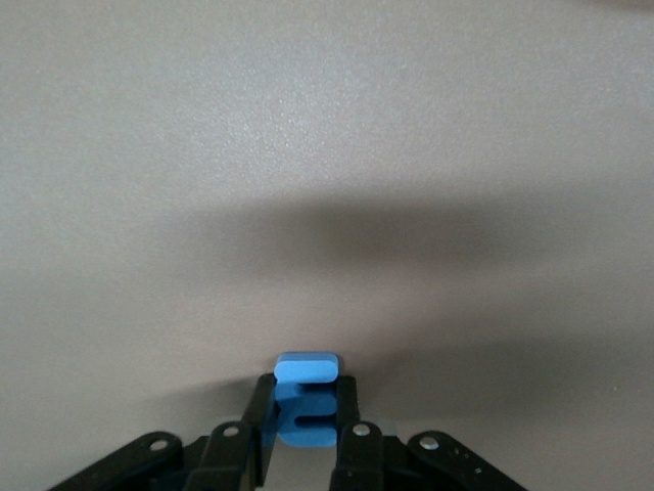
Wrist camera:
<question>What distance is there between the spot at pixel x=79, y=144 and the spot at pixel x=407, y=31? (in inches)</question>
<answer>4.8 inches</answer>
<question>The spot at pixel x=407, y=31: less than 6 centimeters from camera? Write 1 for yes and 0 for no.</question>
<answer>0</answer>
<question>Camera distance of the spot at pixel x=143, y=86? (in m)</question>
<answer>0.138 meters</answer>
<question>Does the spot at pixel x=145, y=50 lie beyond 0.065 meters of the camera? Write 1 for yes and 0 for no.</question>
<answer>1</answer>
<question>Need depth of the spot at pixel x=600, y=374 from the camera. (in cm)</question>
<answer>15.0 centimeters</answer>
